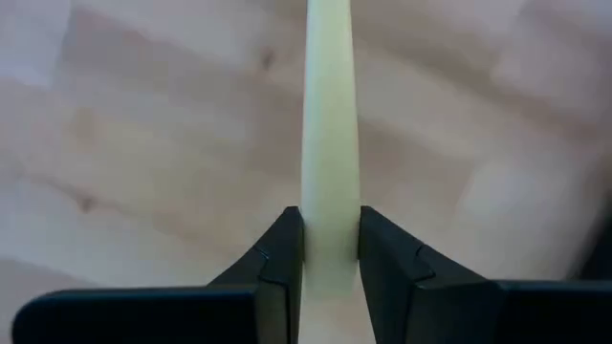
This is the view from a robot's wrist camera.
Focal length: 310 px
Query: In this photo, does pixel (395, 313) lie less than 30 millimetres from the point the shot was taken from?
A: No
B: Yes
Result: A
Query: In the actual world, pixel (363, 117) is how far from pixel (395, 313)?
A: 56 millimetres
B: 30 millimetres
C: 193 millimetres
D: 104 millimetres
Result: D
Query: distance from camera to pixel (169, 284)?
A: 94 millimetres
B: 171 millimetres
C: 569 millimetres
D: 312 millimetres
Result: B
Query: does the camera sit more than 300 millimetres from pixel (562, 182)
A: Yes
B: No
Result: B
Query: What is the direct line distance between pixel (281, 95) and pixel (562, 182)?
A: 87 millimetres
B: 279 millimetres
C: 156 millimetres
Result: C
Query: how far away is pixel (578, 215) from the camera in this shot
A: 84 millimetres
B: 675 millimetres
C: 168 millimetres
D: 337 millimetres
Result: C
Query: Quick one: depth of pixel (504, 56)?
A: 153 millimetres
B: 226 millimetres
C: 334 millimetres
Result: A
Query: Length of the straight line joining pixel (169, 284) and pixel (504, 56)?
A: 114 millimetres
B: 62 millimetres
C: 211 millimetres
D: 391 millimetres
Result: C
